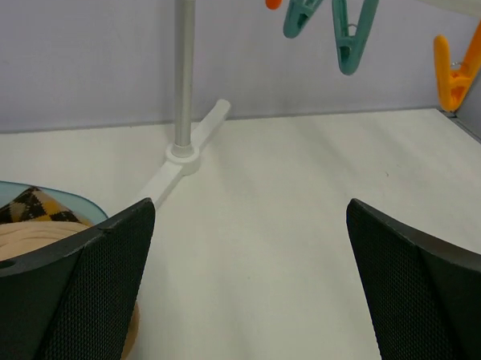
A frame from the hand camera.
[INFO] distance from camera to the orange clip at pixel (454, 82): 220 millimetres.
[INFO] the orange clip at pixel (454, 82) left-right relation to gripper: Right.
